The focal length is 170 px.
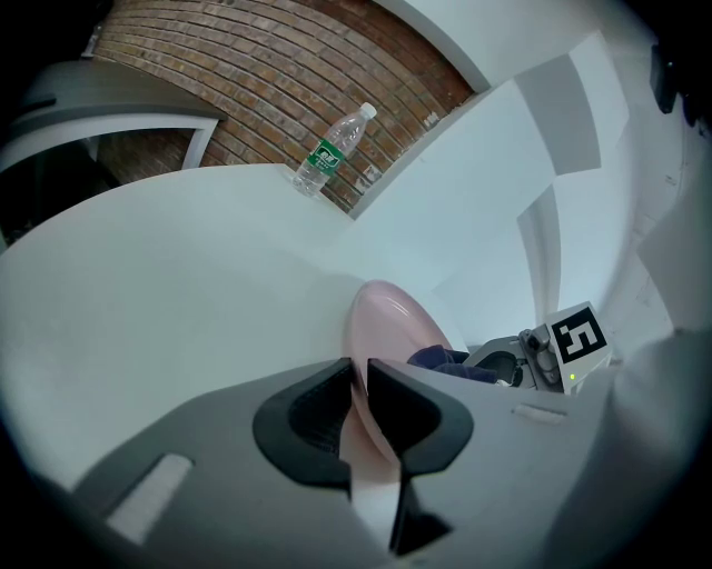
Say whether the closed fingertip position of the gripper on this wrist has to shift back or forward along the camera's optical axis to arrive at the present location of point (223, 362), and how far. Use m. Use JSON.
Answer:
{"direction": "back", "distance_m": 0.034}

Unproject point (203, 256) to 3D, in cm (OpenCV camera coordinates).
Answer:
(-11.9, -1.9, 10.1)

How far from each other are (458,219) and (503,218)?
0.200 meters

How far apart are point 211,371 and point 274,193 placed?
0.269m

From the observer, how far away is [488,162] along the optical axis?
37.7cm

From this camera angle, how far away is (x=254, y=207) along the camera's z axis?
0.184m

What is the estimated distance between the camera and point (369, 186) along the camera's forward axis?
1.980 ft

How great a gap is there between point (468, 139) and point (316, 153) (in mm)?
436

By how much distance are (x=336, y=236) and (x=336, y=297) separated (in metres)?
0.160

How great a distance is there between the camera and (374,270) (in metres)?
0.349

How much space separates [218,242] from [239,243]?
0.067ft

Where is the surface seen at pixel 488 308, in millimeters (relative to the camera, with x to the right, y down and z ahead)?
(923, 194, 1009)

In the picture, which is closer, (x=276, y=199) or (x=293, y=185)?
(x=276, y=199)

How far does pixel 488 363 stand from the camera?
0.184 meters

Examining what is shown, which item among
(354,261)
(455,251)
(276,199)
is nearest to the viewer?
(276,199)

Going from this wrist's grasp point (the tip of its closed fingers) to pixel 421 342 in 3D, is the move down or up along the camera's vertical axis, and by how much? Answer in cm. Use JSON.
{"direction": "down", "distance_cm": 4.8}

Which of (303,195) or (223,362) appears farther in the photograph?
(303,195)

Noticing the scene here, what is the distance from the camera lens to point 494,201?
17.70 inches

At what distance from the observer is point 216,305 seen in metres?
0.092

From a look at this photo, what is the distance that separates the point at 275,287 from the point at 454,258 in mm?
627

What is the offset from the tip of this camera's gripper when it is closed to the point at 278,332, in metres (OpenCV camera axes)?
(-0.068, -0.014, 0.007)

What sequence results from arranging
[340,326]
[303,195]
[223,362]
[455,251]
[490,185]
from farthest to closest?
[455,251] > [490,185] > [303,195] > [340,326] > [223,362]

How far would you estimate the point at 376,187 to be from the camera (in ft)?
1.724

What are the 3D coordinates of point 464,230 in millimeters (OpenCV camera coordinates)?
(368, -176, 516)

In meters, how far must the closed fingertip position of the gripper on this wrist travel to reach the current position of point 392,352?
0.098

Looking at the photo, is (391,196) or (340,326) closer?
(340,326)

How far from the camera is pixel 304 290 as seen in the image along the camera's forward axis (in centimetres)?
16.6
